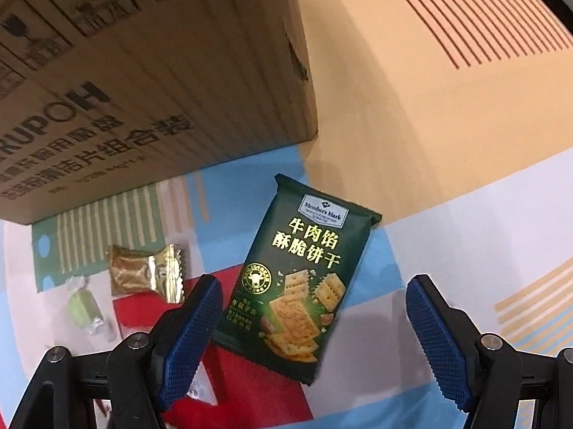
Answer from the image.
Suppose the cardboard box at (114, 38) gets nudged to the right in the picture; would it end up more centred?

yes

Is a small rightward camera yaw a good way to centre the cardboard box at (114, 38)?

no

